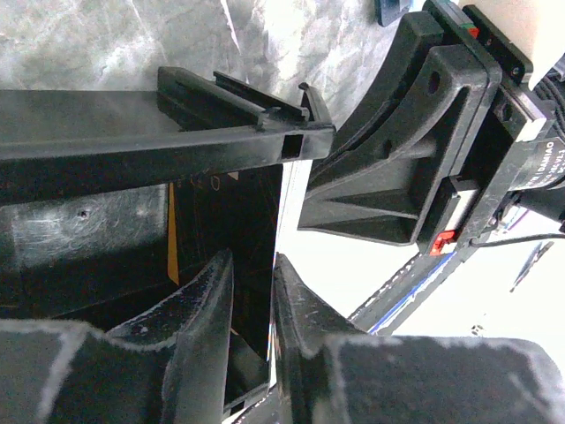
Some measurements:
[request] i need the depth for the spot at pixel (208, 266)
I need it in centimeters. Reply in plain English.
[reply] In camera coordinates, the spot at pixel (208, 266) has a depth of 12.2 centimeters.
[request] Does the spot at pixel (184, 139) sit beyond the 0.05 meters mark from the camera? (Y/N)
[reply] Y
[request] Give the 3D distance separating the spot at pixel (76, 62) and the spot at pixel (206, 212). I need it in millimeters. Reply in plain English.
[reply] The spot at pixel (76, 62) and the spot at pixel (206, 212) are 71 millimeters apart.
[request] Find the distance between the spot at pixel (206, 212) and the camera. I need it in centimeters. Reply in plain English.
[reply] Seen from the camera, the spot at pixel (206, 212) lies at a depth of 15.8 centimeters.
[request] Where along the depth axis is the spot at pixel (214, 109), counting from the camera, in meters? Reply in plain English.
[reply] Measured from the camera, the spot at pixel (214, 109) is 0.121 meters away.
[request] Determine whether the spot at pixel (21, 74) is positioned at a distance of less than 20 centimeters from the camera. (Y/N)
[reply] Y
